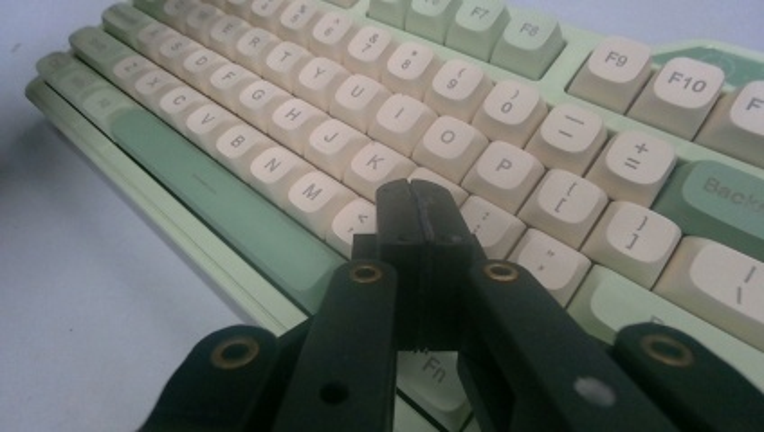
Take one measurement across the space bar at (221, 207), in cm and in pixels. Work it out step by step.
True size ≈ 1.8 cm
Endpoints: (207, 226), (241, 182)
Apparent size = √((241 - 207)² + (226 - 182)²) = 56 px
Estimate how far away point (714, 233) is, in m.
0.09
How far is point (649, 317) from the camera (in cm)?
8.7
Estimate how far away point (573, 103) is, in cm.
12.1
